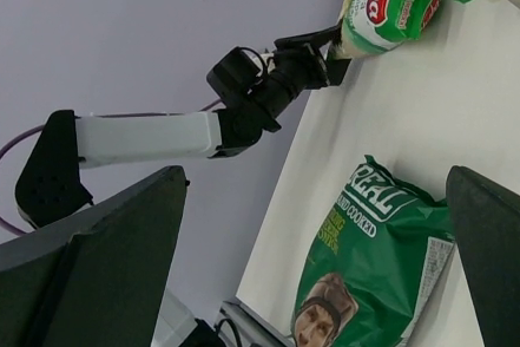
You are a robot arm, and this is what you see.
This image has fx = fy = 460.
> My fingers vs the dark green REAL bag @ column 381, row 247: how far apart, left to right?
5.8 cm to the right
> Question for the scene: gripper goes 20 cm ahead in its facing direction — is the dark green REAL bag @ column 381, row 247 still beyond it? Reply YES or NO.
NO
